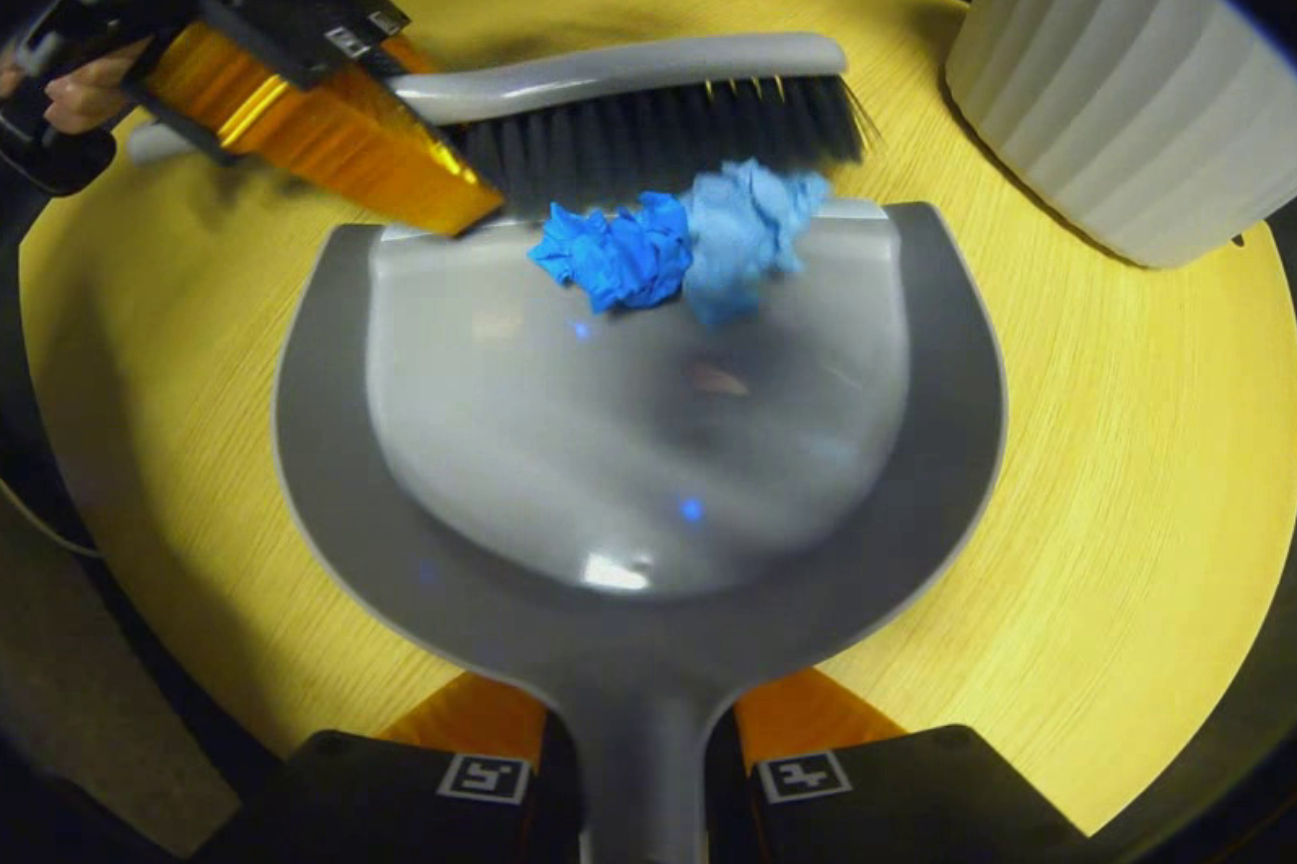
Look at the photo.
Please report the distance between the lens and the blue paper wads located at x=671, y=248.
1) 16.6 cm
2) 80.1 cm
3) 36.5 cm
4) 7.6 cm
1

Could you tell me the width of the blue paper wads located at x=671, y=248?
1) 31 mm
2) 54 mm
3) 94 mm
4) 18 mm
2

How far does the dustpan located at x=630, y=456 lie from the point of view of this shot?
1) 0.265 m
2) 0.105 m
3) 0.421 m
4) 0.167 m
4

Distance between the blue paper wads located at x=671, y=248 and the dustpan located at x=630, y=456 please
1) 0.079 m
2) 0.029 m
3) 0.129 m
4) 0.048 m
1

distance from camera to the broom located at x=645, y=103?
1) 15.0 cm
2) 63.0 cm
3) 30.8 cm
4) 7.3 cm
1

